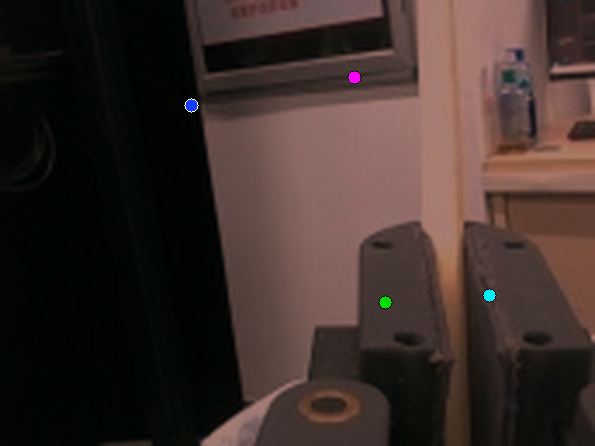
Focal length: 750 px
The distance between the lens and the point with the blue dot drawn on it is 176 cm.
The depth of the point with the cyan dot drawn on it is 9 cm.
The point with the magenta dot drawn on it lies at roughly 164 cm from the camera.
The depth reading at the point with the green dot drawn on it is 8 cm.
